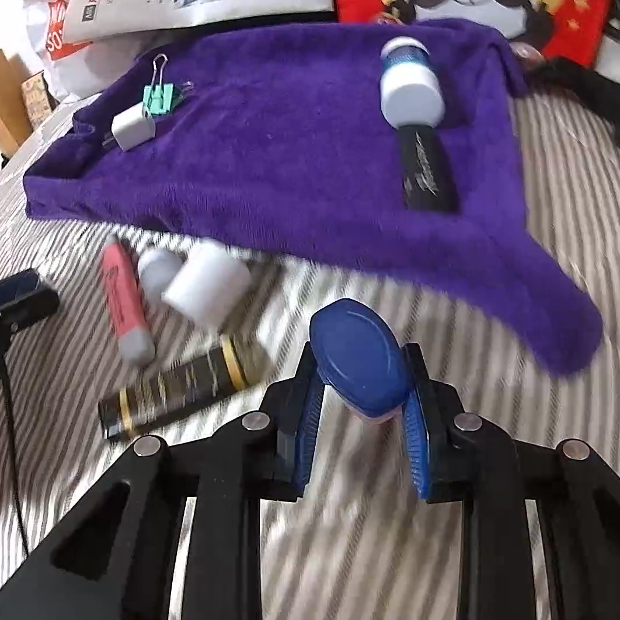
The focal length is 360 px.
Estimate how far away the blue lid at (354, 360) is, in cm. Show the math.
Real size ~ 2.3 cm
Opposite edges: (321, 377), (395, 340)
Apparent size = sqrt((395 - 321)**2 + (377 - 340)**2) = 83 px
Depth = focal length * real size / apparent size = 360 * 2.3 / 83 = 10.0 cm
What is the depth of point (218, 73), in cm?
27.9
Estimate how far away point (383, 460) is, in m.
0.12
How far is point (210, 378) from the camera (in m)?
0.13
